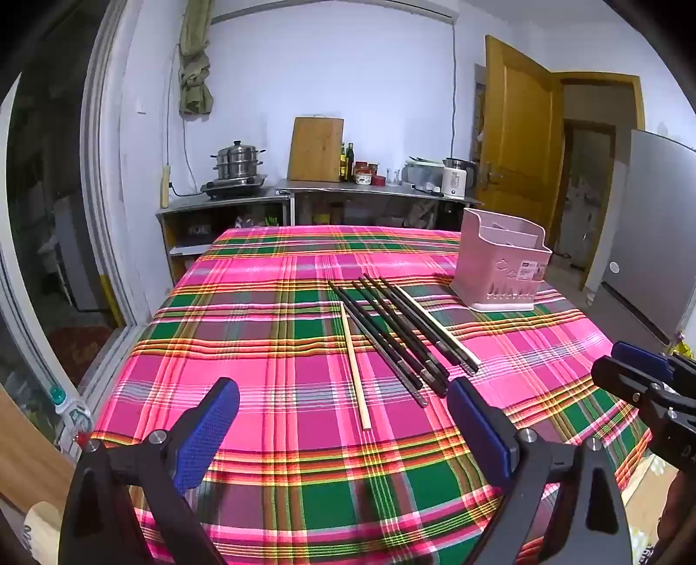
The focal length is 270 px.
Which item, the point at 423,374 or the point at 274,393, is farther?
the point at 423,374

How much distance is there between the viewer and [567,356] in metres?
0.29

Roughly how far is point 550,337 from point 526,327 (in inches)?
1.90

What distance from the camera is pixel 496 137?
1255 millimetres

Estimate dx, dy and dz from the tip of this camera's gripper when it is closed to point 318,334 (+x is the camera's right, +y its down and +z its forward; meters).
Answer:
(-0.032, 0.002, 0.189)

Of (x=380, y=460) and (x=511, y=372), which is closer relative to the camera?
(x=380, y=460)

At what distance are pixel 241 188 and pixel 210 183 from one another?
18.4 cm

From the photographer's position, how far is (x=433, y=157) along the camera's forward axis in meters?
1.64

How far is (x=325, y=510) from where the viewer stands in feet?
0.48

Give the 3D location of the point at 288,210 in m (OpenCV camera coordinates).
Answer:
(-0.291, -0.479, 1.291)

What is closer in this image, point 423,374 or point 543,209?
point 423,374

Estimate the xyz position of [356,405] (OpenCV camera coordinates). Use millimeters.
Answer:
(10, 93, 234)

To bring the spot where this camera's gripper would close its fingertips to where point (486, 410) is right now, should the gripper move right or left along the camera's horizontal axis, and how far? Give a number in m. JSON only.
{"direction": "right", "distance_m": 0.051}

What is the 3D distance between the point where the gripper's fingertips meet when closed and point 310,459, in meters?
0.11

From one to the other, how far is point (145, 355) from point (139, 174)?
3.890 feet

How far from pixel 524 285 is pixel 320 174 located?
150.3 centimetres

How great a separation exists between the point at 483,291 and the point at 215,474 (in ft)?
1.32

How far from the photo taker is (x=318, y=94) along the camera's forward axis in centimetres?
134.1

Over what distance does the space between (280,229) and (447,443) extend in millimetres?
642

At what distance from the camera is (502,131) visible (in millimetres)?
1231

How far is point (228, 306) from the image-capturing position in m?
0.35

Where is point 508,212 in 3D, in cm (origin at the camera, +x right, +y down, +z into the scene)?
(114.7, -64.3, 154.7)

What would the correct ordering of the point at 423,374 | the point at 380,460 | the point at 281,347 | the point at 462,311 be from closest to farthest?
the point at 380,460, the point at 423,374, the point at 281,347, the point at 462,311

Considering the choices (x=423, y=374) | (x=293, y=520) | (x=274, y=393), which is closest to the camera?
(x=293, y=520)

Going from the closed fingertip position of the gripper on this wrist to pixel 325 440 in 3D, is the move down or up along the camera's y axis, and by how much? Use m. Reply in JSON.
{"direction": "down", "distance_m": 0.078}

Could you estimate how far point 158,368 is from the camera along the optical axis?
0.24 meters

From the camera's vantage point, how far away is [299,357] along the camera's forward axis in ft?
0.93
